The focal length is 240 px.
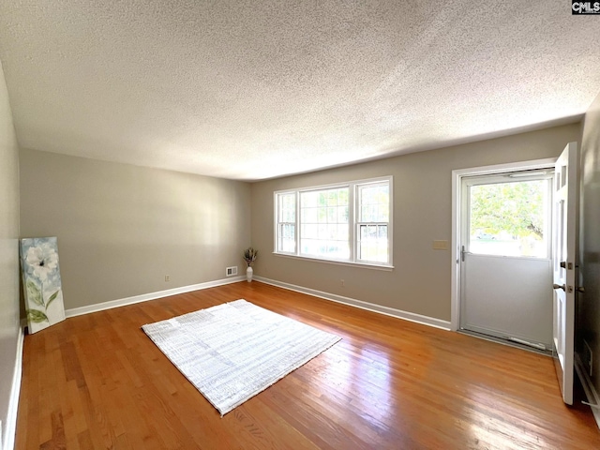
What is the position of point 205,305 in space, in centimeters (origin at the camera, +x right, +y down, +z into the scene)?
(-162, 138, 409)

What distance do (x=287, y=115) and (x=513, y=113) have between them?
207 cm

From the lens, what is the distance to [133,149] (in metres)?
3.29

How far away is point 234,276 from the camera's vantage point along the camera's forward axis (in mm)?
5727

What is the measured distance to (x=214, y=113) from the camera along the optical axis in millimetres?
2205

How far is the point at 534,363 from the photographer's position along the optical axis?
7.72 feet

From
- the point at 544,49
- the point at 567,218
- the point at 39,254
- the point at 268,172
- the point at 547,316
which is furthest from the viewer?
the point at 268,172

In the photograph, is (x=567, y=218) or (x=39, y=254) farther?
(x=39, y=254)

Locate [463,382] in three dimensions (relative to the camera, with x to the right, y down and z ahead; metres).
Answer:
(1.42, 1.38, 2.06)

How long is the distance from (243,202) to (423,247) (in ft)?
13.6

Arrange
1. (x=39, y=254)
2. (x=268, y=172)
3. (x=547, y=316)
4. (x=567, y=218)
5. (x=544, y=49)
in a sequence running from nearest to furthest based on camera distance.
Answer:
(x=544, y=49), (x=567, y=218), (x=547, y=316), (x=39, y=254), (x=268, y=172)

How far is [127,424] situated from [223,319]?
5.98ft

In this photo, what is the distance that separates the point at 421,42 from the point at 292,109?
1.10 meters

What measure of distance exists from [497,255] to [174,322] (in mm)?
4291

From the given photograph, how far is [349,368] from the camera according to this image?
7.48 feet

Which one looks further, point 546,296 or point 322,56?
point 546,296

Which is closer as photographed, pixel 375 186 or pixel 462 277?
pixel 462 277

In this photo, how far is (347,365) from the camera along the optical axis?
2.34 m

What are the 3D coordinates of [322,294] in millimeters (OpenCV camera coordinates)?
(436, 1327, 4504)

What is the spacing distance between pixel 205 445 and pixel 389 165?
3741 mm

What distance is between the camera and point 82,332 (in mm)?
3035

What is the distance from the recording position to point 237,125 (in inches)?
97.0

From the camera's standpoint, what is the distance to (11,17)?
1163 mm
